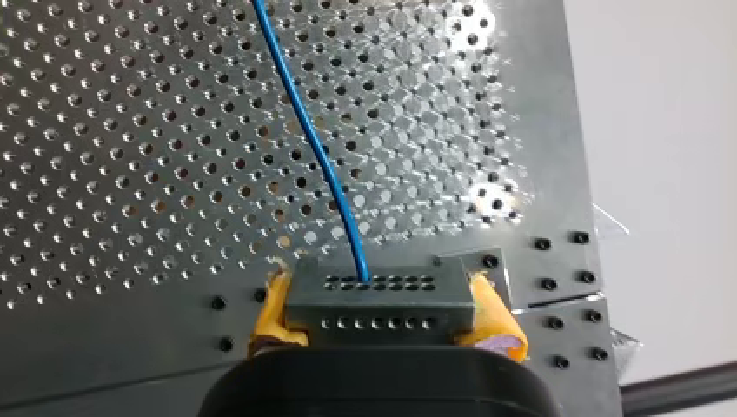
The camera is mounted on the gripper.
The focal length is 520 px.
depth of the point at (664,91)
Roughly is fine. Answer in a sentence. The range from the camera to the point at (664,91) is 41 cm.
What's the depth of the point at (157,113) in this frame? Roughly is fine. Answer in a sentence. The distance from the camera to the point at (157,113) is 36 cm.
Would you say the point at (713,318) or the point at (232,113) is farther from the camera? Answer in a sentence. Looking at the point at (713,318) and the point at (232,113), the one further back is the point at (713,318).
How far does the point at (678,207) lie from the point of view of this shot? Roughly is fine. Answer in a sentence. From the lens, the point at (678,207) is about 42 cm away.
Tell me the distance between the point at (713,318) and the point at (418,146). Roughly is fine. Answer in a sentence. Measured point to point, the point at (713,318) and the point at (418,146) are 28 cm apart.
